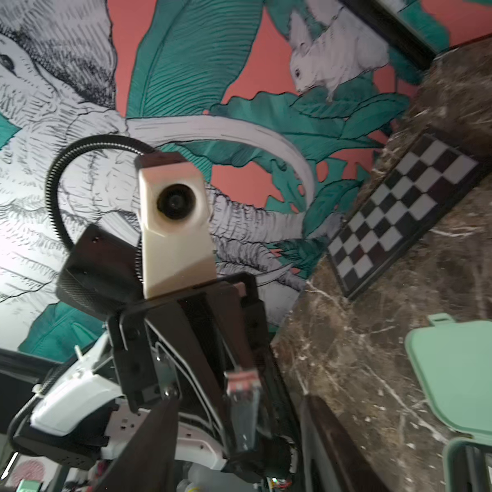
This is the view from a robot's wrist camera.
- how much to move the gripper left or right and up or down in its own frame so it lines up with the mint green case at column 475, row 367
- Right by 23.9 centimeters, then down by 13.2 centimeters.
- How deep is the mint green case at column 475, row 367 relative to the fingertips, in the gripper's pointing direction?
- 13.9 centimeters.
